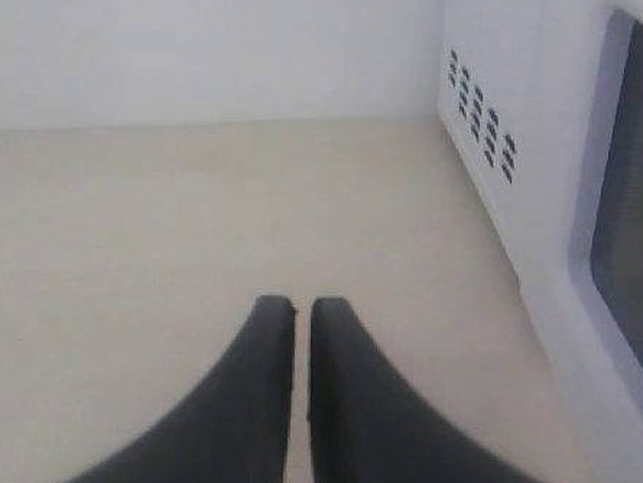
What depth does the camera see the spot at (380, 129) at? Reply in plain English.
The z-distance from the camera to the spot at (380, 129) is 25.6 in.
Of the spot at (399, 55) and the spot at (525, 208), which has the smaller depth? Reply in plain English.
Checking the spot at (399, 55) against the spot at (525, 208), the one with less depth is the spot at (525, 208).
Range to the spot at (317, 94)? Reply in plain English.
From the lens, the spot at (317, 94) is about 25.7 in away.
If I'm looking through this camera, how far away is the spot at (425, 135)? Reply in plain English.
From the lens, the spot at (425, 135) is about 25.2 in away.
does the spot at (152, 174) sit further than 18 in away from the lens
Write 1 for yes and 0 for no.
1
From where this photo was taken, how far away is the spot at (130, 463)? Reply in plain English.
The range from the camera to the spot at (130, 463) is 2.7 in.
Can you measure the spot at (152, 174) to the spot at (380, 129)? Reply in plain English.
In the real scene, the spot at (152, 174) and the spot at (380, 129) are separated by 8.3 in, point to point.
